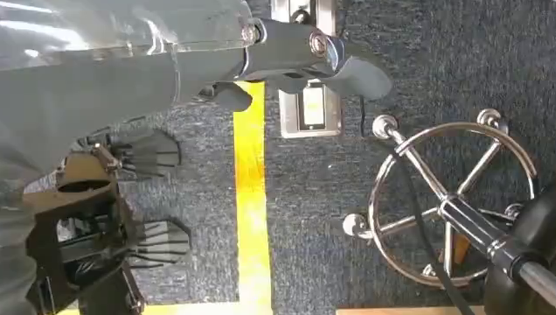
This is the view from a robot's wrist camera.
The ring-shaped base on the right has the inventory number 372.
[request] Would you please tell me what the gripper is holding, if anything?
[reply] The gripper does not appear to be holding anything.
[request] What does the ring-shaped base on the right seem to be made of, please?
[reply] It seems to be made of shiny, polished metal.
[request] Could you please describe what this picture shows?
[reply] The picture looks down on a dark carpeted floor marked with yellow tape, with a grey robotic arm or hand at the upper left, a brown and black mechanical device with finned ends below it, metal floor fittings at the top, and a shiny ring-shaped metal base with small wheels on the right.
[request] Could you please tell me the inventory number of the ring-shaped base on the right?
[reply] Its inventory number is 372.
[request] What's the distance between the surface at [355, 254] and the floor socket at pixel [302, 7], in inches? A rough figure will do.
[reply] 20 inches
